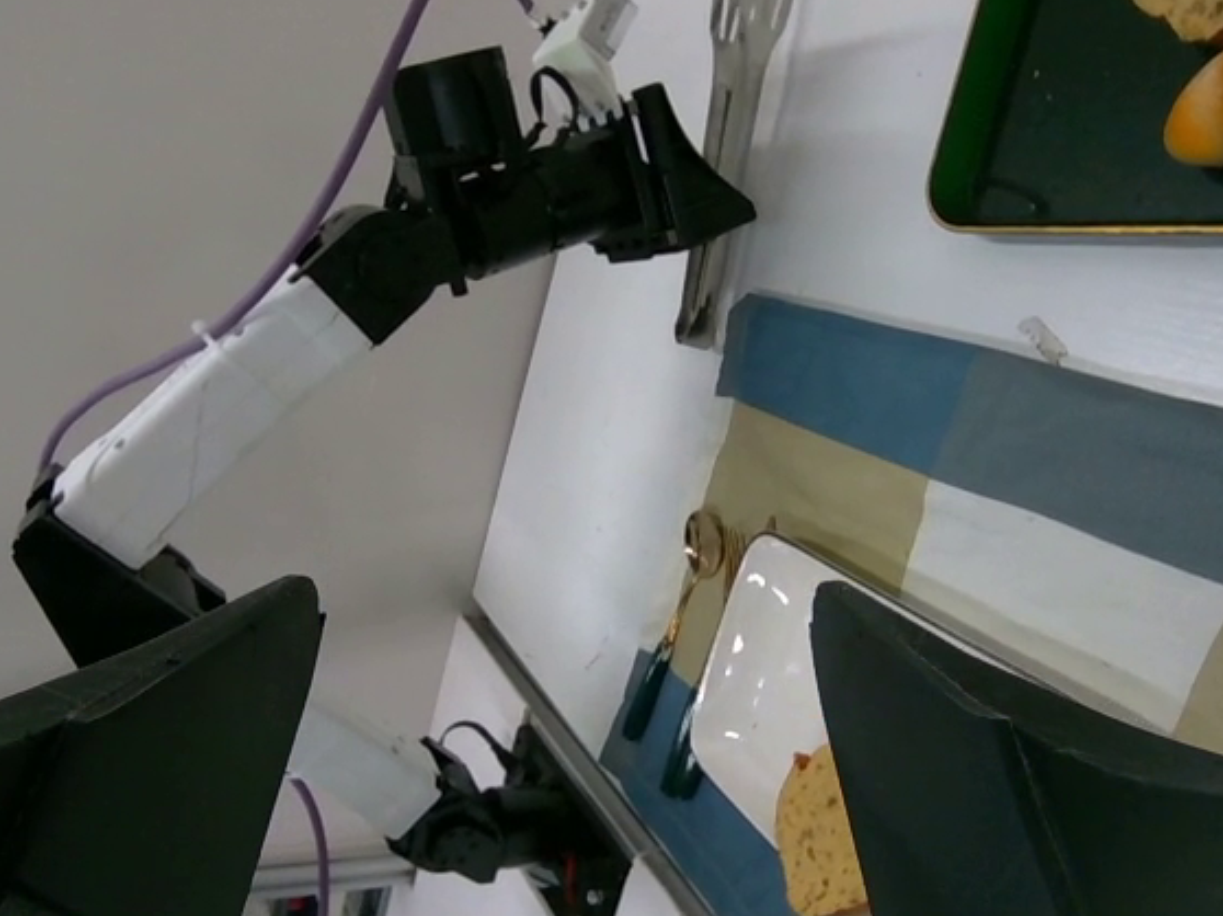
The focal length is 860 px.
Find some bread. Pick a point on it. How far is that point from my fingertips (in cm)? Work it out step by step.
Where the fingertips would meet: pixel (561, 595), depth ≈ 14.9 cm
Bread: pixel (818, 853), depth ≈ 41.0 cm
Ahead = object depth - fingertip depth = 41.0 - 14.9 = 26.1 cm
Right of the fingertips ≈ 11.3 cm
Down from the fingertips ≈ 15.8 cm
Distance = √(ahead² + right² + down²) = √(26.1² + 11.3² + 15.8²) = 32.5 cm
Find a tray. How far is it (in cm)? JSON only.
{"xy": [1070, 79], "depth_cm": 39.5}
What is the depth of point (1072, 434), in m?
0.36
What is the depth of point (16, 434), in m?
0.70
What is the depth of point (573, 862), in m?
0.67
